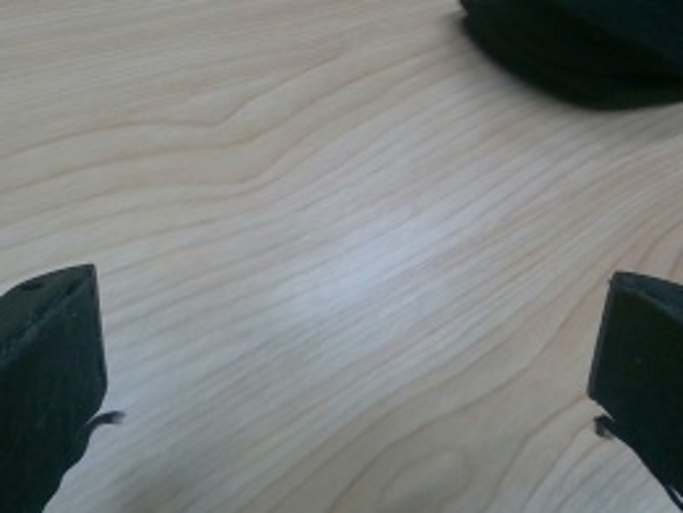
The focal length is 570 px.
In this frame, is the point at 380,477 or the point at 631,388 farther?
the point at 380,477

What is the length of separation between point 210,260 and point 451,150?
90 mm

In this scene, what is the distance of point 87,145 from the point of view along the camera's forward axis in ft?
0.532

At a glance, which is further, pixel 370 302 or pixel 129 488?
pixel 370 302

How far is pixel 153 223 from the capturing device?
0.150 m

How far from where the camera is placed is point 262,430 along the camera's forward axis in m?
0.122

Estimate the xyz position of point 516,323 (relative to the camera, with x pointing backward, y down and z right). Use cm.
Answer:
(-15.3, 1.8, 4.6)

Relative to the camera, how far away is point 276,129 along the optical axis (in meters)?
0.181

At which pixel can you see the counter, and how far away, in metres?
(291, 265), 0.150 metres

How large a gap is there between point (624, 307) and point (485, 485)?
54 millimetres

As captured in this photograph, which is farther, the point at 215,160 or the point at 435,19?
the point at 435,19

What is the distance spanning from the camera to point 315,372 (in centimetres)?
13.3

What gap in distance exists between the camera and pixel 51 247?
139 mm

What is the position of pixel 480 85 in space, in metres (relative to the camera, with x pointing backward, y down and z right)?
(-0.216, -0.063, 0.051)

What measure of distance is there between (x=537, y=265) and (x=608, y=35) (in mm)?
110

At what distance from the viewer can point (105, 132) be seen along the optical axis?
167 mm

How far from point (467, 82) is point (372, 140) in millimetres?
53

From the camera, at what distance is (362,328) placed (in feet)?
0.468
